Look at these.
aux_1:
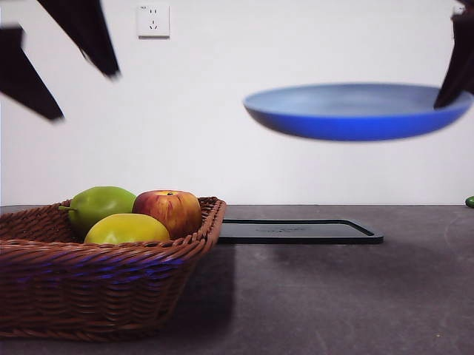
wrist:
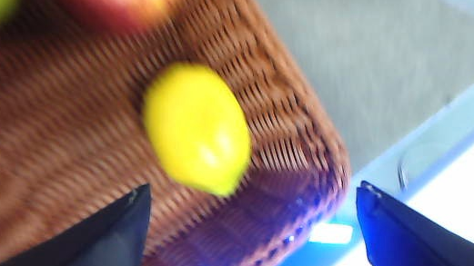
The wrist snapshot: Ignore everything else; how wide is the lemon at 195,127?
0.054 metres
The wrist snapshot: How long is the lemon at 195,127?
0.084 metres
